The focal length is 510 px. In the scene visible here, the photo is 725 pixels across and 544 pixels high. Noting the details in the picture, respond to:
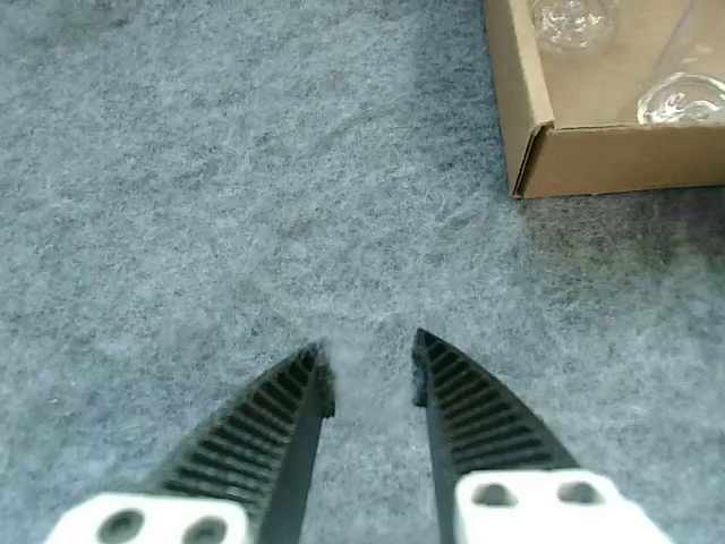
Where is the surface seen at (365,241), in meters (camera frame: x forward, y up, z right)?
(0.178, 0.009, 0.002)

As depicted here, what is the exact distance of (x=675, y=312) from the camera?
0.158 metres

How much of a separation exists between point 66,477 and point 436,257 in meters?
0.136

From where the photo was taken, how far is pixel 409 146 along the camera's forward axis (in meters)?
0.190

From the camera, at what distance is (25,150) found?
0.684 ft

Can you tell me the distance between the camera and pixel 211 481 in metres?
0.084

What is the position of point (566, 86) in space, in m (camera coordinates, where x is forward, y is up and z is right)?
(0.193, 0.068, 0.077)

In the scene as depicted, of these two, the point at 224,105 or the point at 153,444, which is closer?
the point at 153,444

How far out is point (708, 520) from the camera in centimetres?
13.7

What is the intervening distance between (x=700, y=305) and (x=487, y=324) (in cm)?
6.5

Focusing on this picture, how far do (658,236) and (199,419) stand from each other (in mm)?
159

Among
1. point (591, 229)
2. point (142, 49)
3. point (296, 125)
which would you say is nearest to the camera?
point (591, 229)

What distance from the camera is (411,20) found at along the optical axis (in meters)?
0.214

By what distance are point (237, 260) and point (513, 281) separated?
9.5cm

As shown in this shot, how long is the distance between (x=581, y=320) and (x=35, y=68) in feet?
0.805

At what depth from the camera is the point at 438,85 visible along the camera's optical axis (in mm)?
200

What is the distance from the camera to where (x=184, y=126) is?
0.672 feet

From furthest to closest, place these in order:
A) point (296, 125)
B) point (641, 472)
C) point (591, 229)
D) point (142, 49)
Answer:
point (142, 49)
point (296, 125)
point (591, 229)
point (641, 472)

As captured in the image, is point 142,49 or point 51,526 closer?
point 51,526

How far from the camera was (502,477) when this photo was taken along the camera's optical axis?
0.077 metres

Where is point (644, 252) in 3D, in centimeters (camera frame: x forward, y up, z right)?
(16.7, 0.6, 9.2)

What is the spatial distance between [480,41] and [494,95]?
0.028m

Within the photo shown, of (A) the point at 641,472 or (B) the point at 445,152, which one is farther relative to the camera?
(B) the point at 445,152
